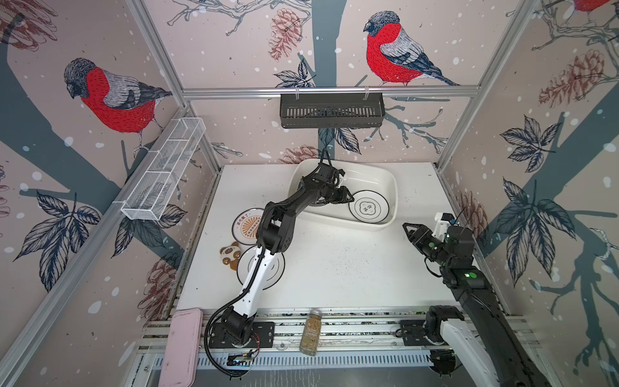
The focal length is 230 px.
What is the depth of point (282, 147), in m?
1.196
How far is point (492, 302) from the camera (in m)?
0.515
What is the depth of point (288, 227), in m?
0.653
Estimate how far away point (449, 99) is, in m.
0.993
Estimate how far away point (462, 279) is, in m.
0.558
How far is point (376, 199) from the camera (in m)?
1.085
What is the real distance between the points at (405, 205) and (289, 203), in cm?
62.1
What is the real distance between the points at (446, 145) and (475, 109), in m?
0.226
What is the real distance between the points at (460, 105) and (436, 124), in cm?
11.5
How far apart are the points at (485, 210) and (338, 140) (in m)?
0.693
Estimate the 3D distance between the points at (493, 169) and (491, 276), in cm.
41.9
